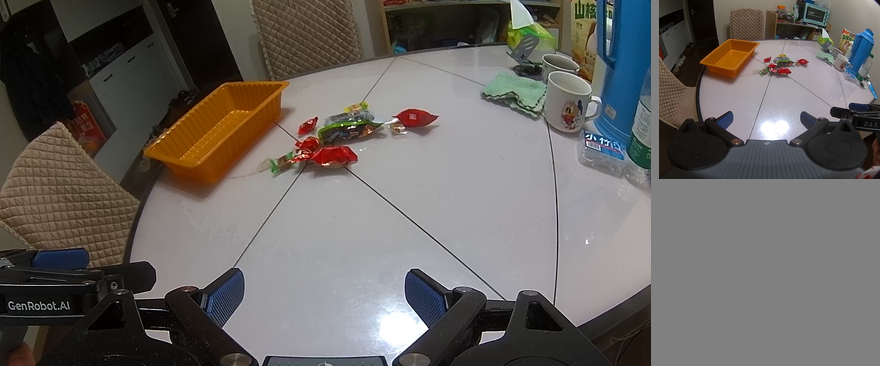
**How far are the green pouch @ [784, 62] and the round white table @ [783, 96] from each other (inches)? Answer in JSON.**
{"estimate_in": 7.4}

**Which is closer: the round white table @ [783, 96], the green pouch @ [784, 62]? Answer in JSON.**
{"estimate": "round white table"}

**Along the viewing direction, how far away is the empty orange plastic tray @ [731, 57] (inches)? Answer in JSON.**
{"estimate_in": 21.3}

